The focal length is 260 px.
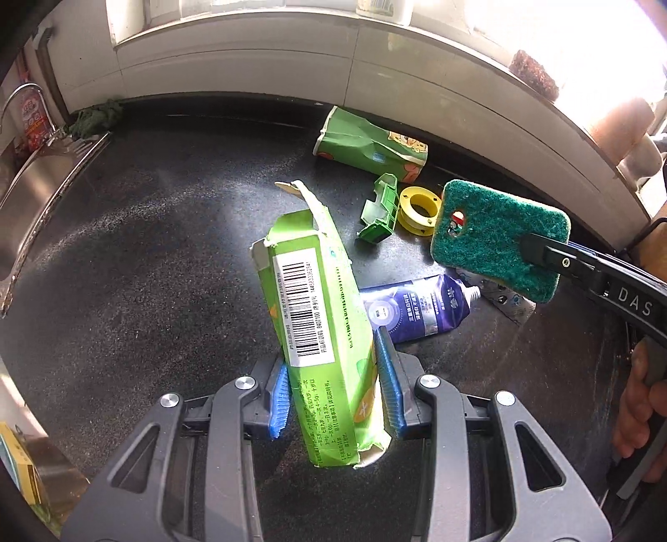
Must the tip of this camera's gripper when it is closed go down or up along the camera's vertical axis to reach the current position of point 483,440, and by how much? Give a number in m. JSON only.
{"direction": "down", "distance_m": 0.019}

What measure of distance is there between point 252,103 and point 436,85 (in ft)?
0.821

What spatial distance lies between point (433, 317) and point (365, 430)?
13.8 cm

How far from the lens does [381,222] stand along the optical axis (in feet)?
0.720

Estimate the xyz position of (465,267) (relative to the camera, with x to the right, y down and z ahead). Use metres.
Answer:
(0.089, -0.002, 0.158)

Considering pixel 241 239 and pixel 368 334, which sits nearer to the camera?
pixel 368 334

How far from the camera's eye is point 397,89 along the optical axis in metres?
0.255

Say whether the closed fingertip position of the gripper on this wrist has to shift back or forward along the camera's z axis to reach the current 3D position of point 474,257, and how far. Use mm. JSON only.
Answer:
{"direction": "forward", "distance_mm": 21}

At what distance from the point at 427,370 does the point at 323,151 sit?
24.4 cm

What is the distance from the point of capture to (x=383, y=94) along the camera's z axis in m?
0.266

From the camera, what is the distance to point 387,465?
0.157 metres

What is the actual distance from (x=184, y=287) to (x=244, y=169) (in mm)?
154

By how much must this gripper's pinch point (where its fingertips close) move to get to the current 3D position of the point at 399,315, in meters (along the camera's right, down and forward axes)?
(0.053, 0.002, 0.074)

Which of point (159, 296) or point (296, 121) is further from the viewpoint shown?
point (296, 121)

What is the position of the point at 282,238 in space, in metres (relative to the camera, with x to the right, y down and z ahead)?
(-0.019, -0.011, 0.089)

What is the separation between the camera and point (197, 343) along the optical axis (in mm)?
181

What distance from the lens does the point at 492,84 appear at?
0.201 m

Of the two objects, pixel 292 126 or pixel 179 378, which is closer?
pixel 179 378

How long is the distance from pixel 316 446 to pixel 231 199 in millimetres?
241

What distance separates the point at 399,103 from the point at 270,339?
31.1cm

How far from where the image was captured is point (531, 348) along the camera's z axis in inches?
8.59

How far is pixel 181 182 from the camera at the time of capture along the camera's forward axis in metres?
0.252

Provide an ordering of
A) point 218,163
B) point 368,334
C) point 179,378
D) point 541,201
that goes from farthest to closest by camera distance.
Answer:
point 541,201 → point 218,163 → point 179,378 → point 368,334

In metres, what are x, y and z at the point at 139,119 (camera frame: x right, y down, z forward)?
(-0.372, -0.287, 0.316)

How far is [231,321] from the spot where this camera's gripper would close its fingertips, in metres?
0.106

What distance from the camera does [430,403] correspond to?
68mm

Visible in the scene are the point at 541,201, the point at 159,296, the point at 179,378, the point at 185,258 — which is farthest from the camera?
the point at 541,201
